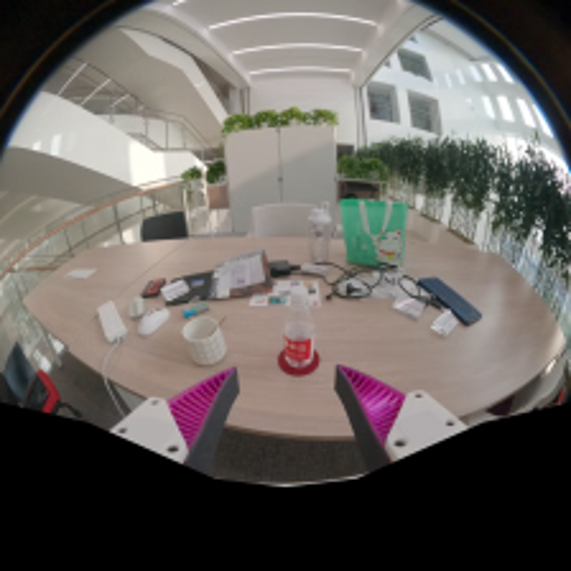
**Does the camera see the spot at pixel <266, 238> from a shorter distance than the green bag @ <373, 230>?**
Nope.

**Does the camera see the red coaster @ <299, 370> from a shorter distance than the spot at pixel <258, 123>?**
Yep.

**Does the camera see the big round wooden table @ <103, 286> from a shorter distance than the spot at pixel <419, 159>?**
Yep.

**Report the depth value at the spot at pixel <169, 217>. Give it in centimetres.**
That's 155.1 centimetres.

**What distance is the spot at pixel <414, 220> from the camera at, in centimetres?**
Depth: 359.7 centimetres.

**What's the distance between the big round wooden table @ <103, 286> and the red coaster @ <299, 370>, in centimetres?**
Straight line: 95.5 centimetres.

